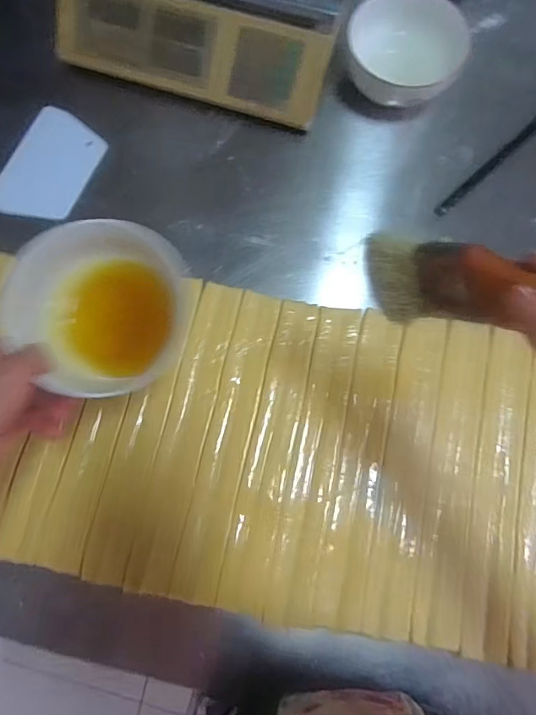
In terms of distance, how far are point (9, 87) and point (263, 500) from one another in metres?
0.689

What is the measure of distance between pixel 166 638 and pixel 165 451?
6.85 inches

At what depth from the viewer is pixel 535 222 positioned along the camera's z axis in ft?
1.970

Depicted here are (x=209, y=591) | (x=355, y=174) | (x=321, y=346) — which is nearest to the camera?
(x=209, y=591)

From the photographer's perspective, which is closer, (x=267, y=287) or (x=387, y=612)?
(x=387, y=612)

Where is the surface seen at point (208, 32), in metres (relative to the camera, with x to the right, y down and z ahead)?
(-0.069, -0.379, 0.548)

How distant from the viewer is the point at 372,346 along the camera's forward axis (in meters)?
0.550

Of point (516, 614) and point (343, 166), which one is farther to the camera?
point (343, 166)

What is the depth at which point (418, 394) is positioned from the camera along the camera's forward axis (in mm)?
545

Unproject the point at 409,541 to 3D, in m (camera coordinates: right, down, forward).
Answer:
(0.137, 0.179, 0.516)

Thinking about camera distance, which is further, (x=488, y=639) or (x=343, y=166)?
(x=343, y=166)

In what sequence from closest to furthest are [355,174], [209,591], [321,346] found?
[209,591], [321,346], [355,174]

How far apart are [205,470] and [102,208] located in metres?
0.331

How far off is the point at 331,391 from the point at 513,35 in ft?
1.773

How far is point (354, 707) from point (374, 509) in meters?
0.166

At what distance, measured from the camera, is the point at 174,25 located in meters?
0.550

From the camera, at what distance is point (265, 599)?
49.1 cm

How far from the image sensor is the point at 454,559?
0.516 meters

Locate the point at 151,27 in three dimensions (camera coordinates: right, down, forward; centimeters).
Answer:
(-13.8, -39.4, 55.4)

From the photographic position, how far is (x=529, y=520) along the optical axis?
526 mm

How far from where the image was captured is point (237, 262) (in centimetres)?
56.3

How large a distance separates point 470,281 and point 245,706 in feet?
1.411

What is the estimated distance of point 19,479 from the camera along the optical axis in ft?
1.639
